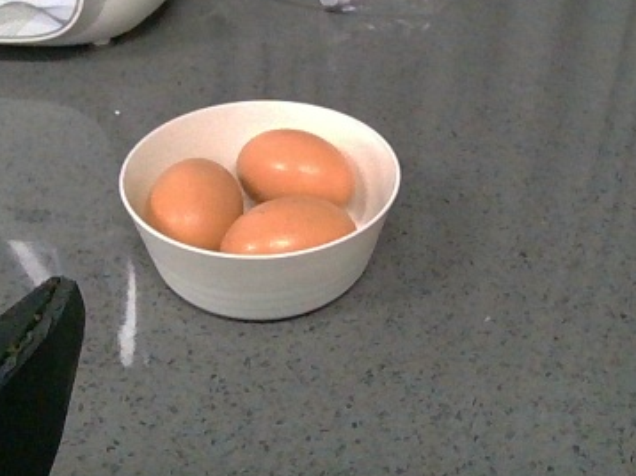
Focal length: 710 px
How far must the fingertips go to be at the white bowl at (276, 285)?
roughly 175 millimetres
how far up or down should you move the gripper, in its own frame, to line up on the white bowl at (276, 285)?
down: 115 millimetres
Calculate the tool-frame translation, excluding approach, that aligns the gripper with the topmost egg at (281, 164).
left: 17 millimetres, down: 104 millimetres
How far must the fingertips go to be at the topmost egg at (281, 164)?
roughly 227 millimetres
